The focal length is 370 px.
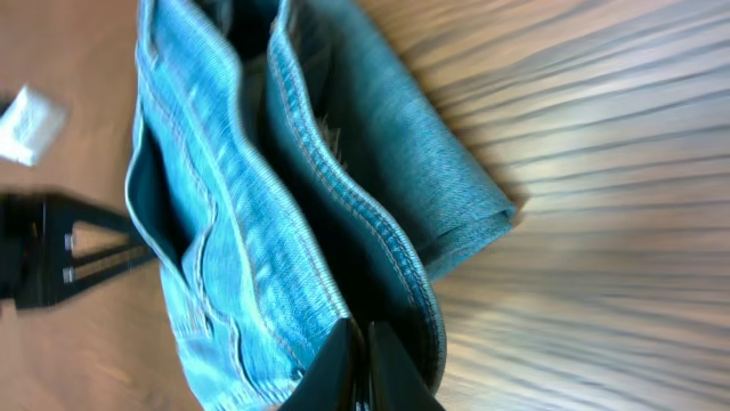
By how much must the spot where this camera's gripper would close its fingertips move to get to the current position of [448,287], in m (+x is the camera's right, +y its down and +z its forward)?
(0.044, 0.007, 0.091)

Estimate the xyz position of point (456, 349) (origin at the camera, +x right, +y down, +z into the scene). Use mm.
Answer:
(48, 74, 187)

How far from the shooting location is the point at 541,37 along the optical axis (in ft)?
0.501

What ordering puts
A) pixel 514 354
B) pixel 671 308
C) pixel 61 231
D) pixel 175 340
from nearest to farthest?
pixel 671 308 < pixel 514 354 < pixel 61 231 < pixel 175 340

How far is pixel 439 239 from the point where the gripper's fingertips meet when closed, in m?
0.078

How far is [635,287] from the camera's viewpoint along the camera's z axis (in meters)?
0.142

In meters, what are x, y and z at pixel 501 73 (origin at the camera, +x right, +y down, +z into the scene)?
(0.062, -0.058, 0.163)

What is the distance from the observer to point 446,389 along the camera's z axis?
0.192 metres

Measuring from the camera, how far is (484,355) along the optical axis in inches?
7.04

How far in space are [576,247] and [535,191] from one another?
1.11 inches

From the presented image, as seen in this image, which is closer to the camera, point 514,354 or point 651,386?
point 651,386

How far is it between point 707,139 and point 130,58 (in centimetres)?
42.4

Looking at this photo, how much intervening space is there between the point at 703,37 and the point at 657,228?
0.221ft

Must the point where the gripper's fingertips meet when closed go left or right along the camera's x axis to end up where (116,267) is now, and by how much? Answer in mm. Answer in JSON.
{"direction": "left", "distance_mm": 168}

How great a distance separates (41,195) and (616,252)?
12.33 inches

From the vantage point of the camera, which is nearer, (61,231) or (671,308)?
(671,308)

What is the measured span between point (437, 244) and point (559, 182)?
0.057 meters

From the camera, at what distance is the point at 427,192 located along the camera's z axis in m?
0.164

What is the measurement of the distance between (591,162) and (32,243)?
11.73 inches

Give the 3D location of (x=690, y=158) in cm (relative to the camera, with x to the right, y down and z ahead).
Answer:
(11.6, -1.6, 13.0)

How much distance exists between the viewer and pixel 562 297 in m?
0.157

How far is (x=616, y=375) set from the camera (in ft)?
0.485

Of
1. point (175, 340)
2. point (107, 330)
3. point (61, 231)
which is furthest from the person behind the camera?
point (107, 330)

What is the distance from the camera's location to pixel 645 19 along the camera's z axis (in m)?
0.133

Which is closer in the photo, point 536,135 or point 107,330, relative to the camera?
point 536,135

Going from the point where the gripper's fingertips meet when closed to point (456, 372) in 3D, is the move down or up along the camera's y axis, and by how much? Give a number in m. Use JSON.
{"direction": "down", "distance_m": 0.051}

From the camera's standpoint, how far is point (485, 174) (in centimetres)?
16.4
